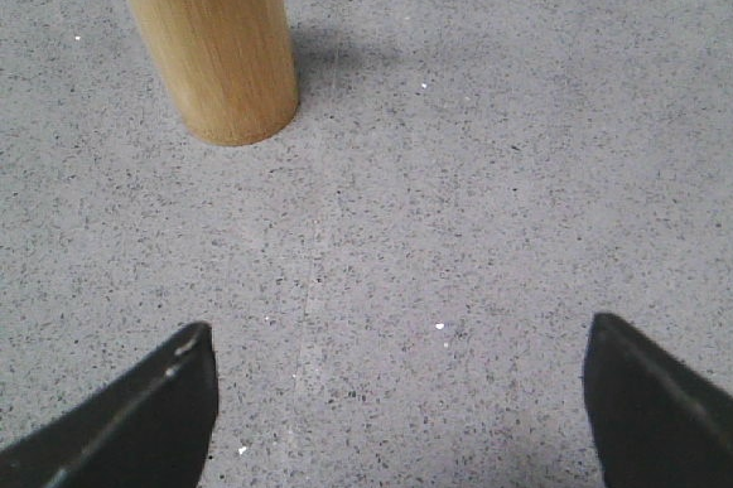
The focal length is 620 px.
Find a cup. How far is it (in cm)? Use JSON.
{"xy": [206, 0], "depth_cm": 30.8}
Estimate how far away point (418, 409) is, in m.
0.302
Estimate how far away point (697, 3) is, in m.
0.491
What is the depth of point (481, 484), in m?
0.282
